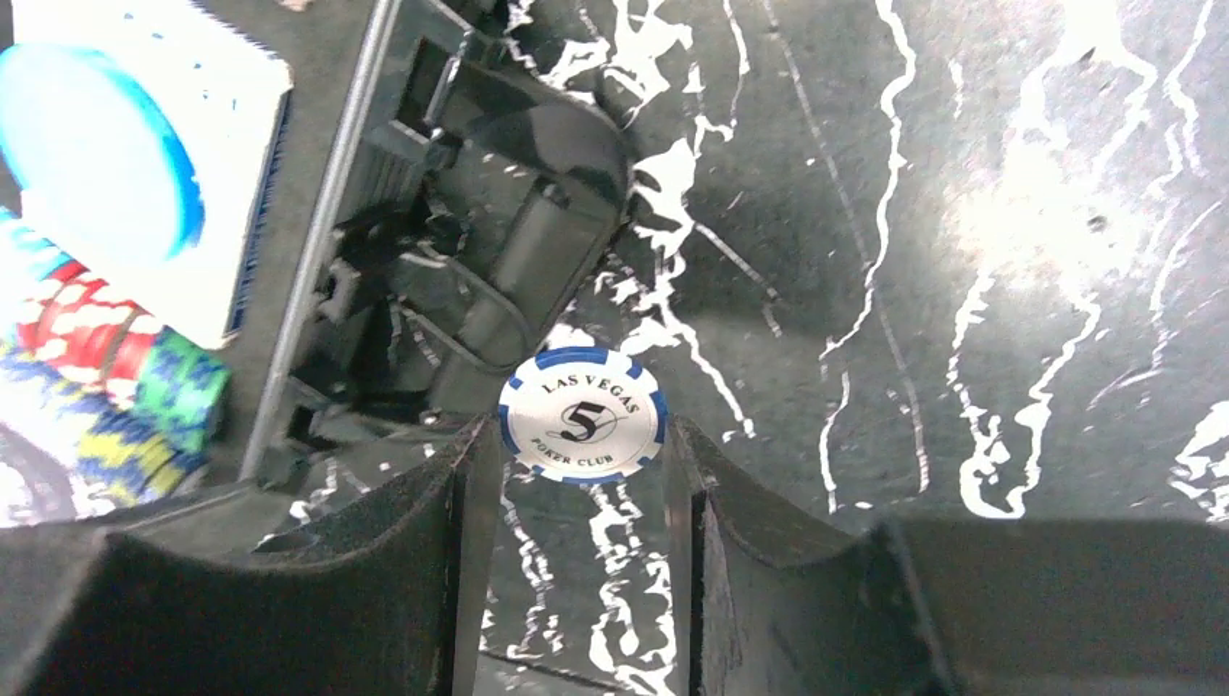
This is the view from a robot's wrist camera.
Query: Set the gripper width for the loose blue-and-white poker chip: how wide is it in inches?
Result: 1.5 in
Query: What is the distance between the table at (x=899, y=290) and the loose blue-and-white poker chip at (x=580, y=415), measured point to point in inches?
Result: 3.7 in
